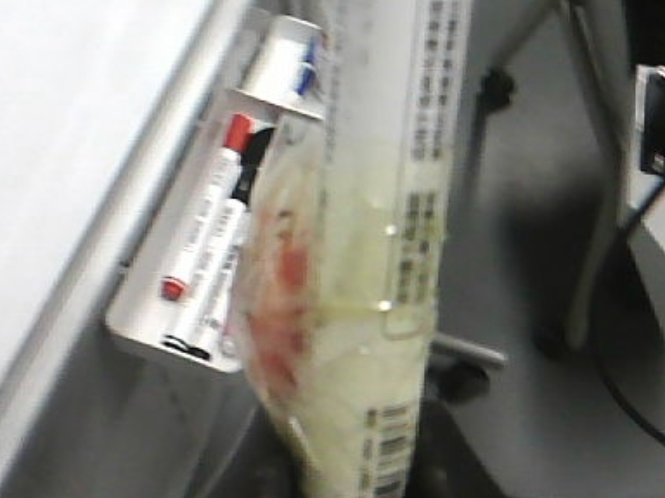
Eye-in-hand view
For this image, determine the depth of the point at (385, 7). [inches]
3 inches
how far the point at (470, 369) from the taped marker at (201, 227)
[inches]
30 inches
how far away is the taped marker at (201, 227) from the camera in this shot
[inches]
21 inches
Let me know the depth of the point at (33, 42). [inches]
14 inches
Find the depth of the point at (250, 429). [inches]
4 inches
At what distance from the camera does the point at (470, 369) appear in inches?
48 inches
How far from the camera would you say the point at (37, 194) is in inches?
13 inches
